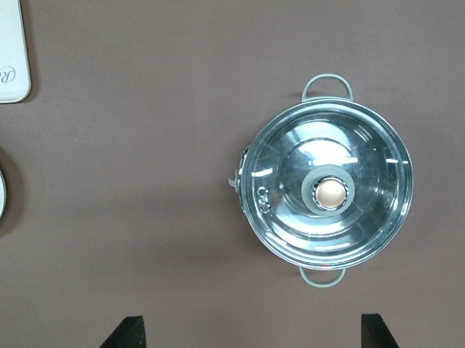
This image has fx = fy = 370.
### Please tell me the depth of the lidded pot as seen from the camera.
0.459 m

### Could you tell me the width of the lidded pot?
0.242 m

